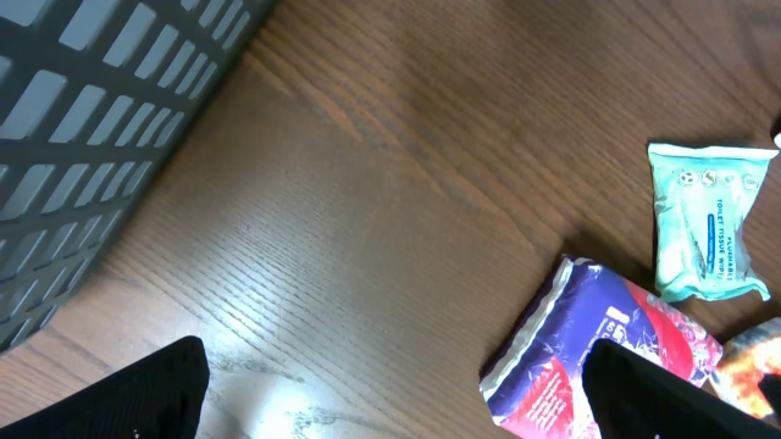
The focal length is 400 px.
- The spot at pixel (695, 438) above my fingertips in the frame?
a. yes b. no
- b. no
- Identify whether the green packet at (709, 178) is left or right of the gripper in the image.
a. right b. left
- a. right
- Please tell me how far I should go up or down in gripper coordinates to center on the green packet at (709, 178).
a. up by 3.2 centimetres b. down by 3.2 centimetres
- b. down by 3.2 centimetres
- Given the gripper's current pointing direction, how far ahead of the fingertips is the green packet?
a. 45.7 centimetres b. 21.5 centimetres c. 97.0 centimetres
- b. 21.5 centimetres
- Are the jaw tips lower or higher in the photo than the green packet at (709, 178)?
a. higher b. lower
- b. lower
